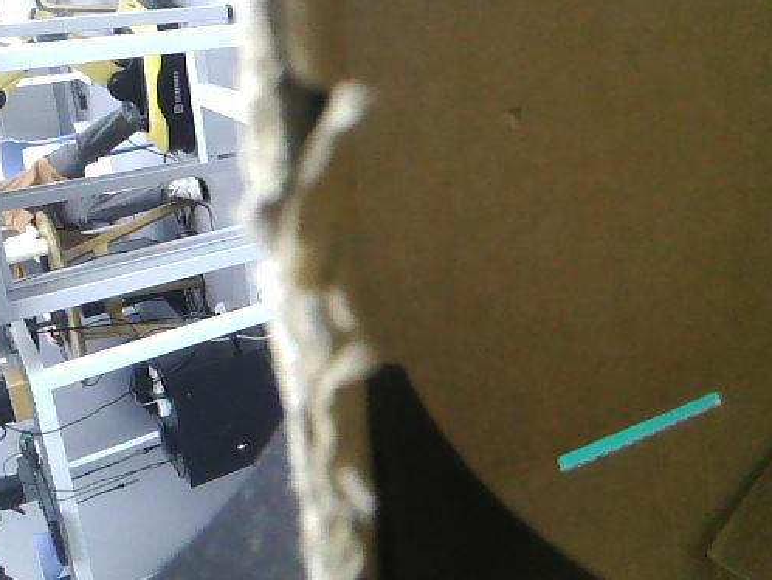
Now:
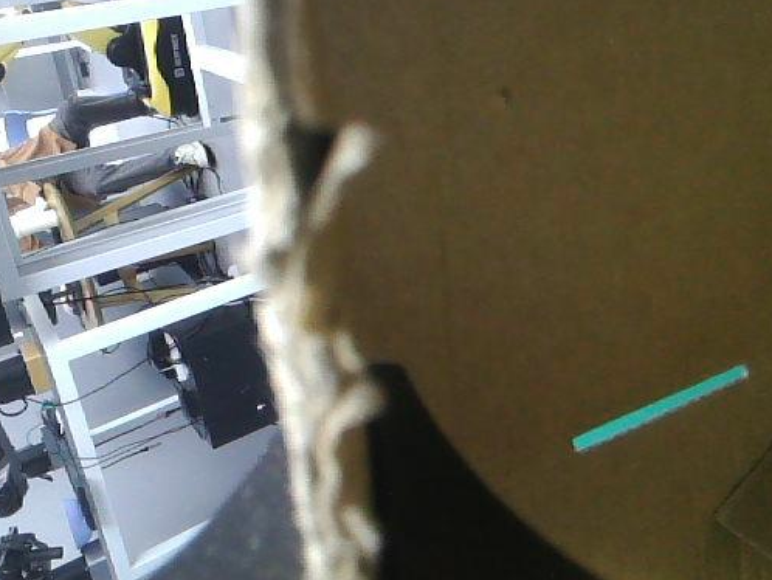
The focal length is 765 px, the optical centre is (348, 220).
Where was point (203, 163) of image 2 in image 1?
[197, 197]
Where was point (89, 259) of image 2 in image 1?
[76, 288]
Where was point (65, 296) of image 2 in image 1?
[49, 326]
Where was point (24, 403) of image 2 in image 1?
[2, 431]
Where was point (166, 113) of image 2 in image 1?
[163, 148]
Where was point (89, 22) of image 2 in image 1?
[91, 55]
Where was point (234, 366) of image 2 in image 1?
[217, 403]
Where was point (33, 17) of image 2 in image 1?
[37, 47]
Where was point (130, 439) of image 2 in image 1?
[107, 474]
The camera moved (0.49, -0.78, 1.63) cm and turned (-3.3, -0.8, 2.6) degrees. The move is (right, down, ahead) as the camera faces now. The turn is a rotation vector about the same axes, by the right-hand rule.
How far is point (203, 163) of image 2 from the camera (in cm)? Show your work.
Same point in image 1: (197, 197)
Lens distortion: small
Without the rotation = (197, 197) rotated by (3.3, 0.8, -2.6) degrees = (206, 160)
Parallax in x = 206 - 203 = 3 px, too small to triangulate
Depth by eye ≈ 284.8 cm
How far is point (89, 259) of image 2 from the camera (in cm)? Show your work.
Same point in image 1: (76, 288)
Lens distortion: small
Without the rotation = (76, 288) rotated by (3.3, 0.8, -2.6) degrees = (91, 255)
Parallax in y = 255 - 259 = -4 px, too small to triangulate
Depth by eye ≈ 156.9 cm
